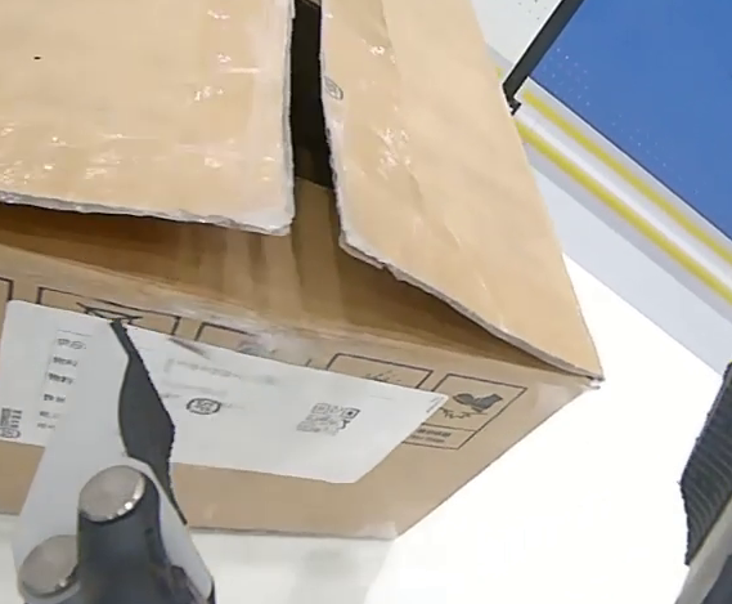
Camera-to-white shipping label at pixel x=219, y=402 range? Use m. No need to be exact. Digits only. 0.21
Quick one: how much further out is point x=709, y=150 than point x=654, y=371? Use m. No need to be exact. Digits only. 1.42
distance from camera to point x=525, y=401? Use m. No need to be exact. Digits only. 0.22
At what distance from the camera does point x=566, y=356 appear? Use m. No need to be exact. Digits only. 0.21
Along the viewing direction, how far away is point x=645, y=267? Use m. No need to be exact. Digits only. 1.84
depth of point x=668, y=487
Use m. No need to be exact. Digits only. 0.44
